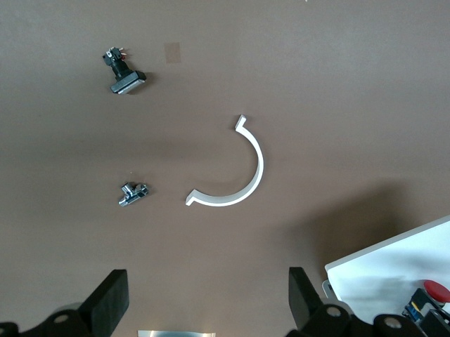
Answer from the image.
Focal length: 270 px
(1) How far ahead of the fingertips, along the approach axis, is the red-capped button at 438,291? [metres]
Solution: 0.236 metres
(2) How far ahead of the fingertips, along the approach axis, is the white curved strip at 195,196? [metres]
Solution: 0.346 metres
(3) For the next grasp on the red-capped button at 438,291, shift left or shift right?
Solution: Right
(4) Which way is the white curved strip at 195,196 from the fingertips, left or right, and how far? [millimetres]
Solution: 49 millimetres to the left
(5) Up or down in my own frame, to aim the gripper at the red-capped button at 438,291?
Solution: Down
